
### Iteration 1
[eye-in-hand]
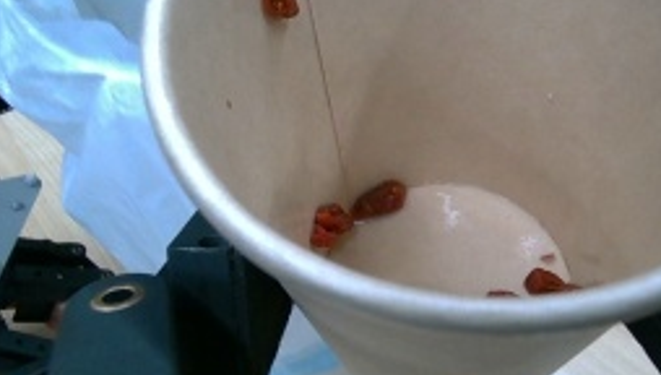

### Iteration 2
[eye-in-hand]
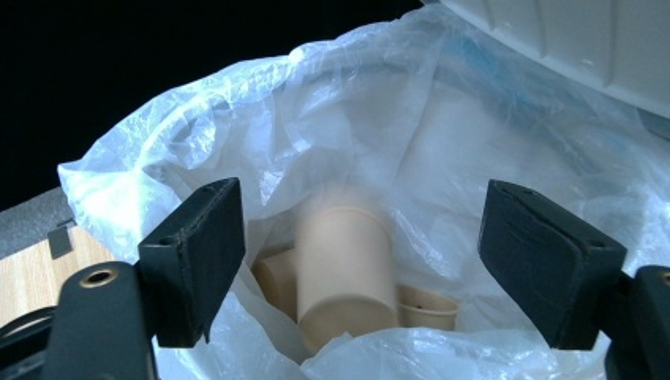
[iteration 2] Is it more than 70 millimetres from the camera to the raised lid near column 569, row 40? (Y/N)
Y

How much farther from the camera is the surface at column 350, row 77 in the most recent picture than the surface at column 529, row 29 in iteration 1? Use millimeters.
122

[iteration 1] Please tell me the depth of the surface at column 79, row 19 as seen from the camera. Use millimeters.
178

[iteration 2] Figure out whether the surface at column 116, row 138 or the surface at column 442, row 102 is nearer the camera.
surface at column 116, row 138

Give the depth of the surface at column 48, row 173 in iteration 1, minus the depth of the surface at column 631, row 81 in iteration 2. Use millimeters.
347

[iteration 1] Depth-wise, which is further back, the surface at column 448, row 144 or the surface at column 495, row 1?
surface at column 448, row 144

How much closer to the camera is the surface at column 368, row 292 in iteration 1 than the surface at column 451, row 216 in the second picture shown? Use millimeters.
201

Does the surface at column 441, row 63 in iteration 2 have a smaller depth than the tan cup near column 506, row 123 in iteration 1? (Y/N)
N

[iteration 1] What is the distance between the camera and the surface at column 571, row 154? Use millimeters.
110

